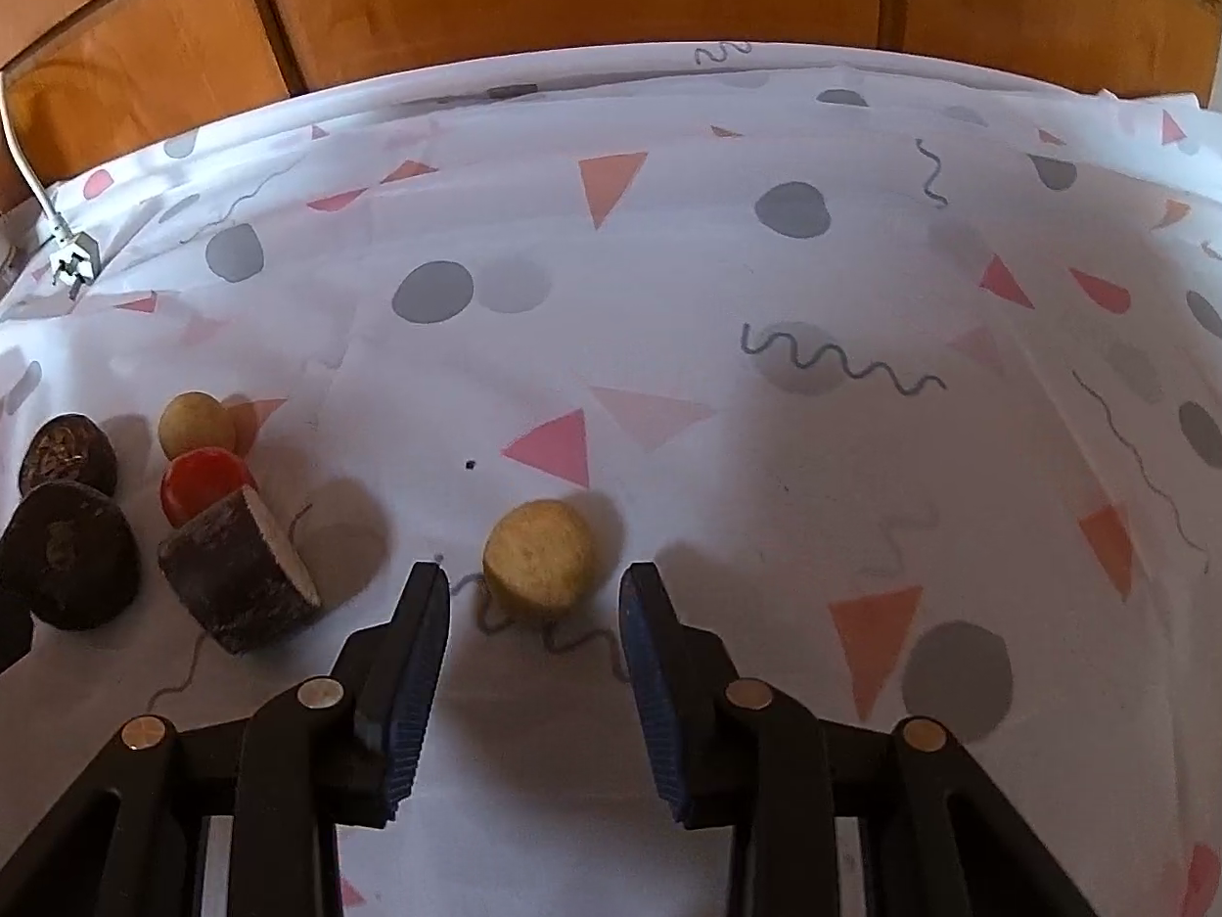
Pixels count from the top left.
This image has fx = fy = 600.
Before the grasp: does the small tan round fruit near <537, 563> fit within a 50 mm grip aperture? Yes
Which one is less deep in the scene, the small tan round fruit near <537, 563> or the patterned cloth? the small tan round fruit
